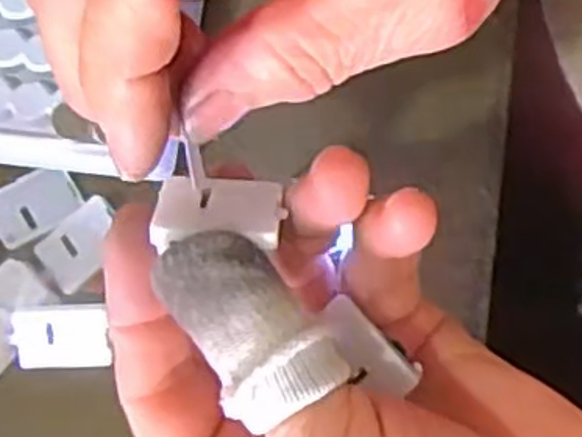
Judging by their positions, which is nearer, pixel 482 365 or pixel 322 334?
pixel 322 334

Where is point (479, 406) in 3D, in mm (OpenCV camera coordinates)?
(42, 41, 202)

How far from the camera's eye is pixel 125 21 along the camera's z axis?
15.6 cm

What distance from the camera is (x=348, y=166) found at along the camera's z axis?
187 millimetres

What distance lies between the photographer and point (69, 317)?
27.2cm

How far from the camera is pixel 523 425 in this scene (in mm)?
197

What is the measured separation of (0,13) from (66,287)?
3.33 inches

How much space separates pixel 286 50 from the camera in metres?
0.183

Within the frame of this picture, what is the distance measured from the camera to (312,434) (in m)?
0.180

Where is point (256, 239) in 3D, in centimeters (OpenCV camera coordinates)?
(-0.7, 0.4, 19.2)

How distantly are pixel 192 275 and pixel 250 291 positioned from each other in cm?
1.2

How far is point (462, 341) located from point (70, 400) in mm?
122

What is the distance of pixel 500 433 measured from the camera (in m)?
0.195

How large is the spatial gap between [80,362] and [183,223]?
102 millimetres

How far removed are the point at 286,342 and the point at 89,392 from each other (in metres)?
0.113

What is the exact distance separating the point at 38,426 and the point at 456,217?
14.0cm

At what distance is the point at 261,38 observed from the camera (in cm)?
18.3

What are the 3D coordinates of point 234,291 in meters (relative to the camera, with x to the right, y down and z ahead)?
(-0.011, 0.015, 0.187)

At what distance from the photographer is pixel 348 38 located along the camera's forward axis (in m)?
0.182
